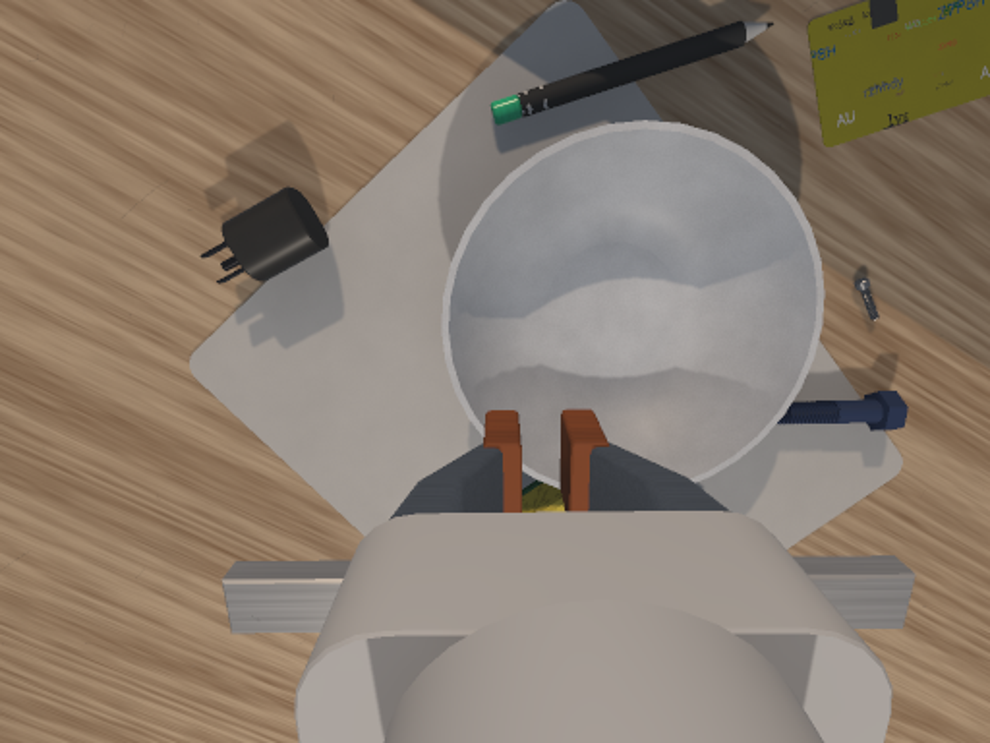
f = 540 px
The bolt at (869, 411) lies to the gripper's right.
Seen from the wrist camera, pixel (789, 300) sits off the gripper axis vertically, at 2.7 centimetres up.
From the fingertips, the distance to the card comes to 24.6 centimetres.
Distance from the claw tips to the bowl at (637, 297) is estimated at 13.8 centimetres.
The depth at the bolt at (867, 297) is 26.4 centimetres.
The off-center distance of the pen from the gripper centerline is 4.2 centimetres to the right.
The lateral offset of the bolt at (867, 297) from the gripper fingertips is 16.8 centimetres to the right.
